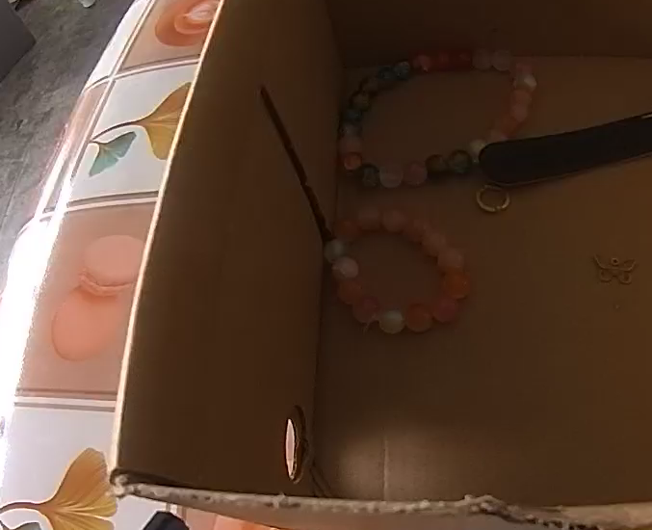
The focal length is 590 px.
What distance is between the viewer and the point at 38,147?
1091mm

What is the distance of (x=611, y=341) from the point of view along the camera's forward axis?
7.14 inches

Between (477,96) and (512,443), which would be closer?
(512,443)

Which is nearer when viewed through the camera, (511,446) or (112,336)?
(511,446)

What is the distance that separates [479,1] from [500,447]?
0.182 m

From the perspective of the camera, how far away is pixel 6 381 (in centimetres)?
23.9

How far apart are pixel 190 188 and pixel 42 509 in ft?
0.536

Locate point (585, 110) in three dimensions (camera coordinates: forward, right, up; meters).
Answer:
(0.230, 0.107, 0.069)

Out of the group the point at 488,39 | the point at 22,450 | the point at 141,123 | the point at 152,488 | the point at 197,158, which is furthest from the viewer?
the point at 141,123

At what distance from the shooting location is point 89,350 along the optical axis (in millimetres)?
233

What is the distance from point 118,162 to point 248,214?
0.164 metres

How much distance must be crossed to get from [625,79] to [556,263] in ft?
0.345

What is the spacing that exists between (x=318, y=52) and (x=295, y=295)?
101 millimetres

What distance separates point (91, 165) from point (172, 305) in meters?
0.211

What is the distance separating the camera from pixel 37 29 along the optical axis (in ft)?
4.488

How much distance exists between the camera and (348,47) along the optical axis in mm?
260

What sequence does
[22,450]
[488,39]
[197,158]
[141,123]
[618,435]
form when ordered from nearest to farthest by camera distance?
[197,158]
[618,435]
[22,450]
[488,39]
[141,123]

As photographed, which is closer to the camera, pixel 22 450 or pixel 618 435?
pixel 618 435

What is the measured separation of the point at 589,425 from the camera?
170 millimetres

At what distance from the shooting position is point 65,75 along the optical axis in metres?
1.196

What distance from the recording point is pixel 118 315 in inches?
9.36

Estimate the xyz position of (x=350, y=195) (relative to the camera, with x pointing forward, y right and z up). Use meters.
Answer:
(0.233, 0.009, 0.028)

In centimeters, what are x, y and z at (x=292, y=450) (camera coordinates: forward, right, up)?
(16.9, -1.1, -5.4)
